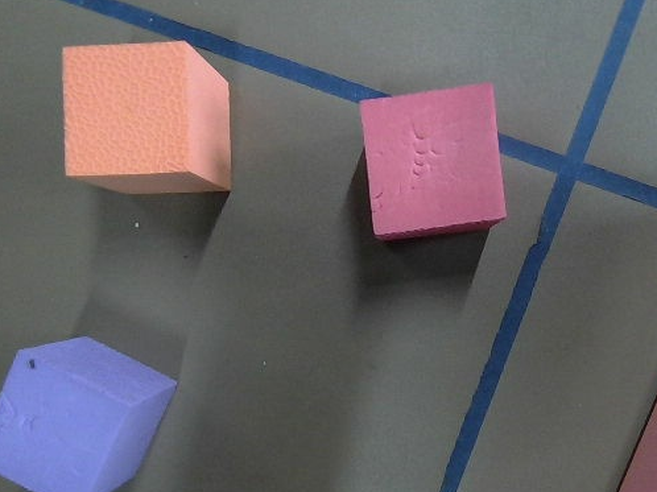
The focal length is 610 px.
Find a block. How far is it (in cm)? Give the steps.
Location: (71, 426)
Endpoints: (3, 386), (143, 456)
Span in pixels = √((143 - 3)² + (456 - 386)²) = 157 px
Physical span ≈ 8.0 cm
Distance = focal length × physical span / span in pixels = 610 × 8.0 / 157 = 31.1 cm
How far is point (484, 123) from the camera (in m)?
0.271
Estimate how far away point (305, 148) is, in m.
0.335
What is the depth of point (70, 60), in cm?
28.2
